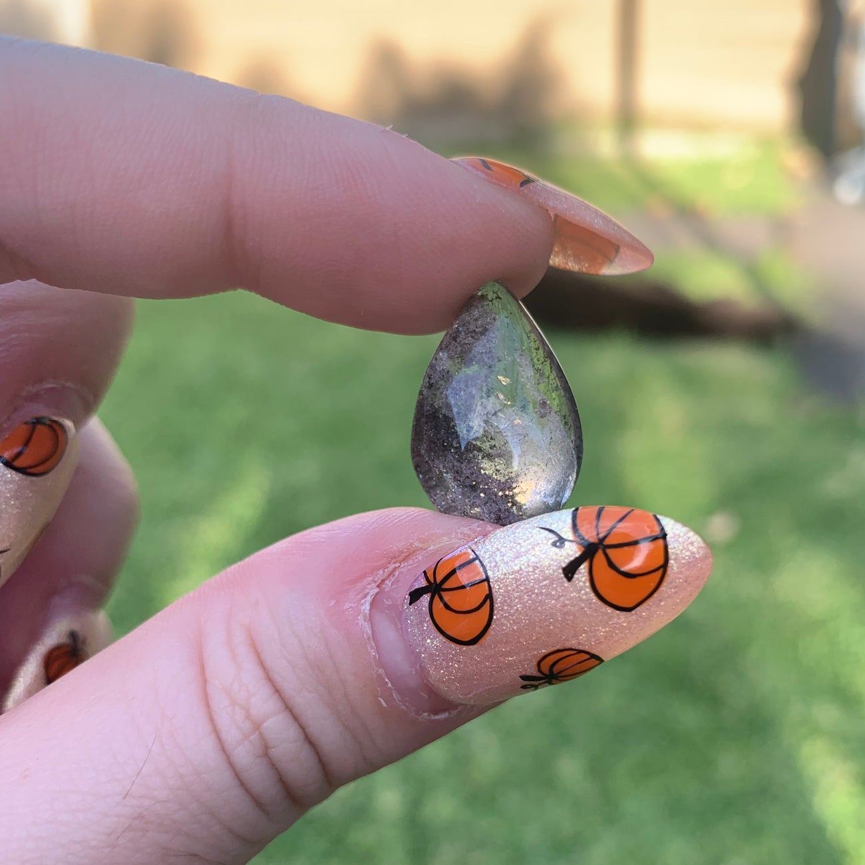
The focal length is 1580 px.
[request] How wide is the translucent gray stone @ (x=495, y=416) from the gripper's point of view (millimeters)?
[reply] 13 mm.
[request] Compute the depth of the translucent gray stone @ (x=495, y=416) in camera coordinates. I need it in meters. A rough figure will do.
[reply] 0.12 m.
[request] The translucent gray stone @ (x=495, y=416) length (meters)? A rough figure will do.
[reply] 0.02 m.
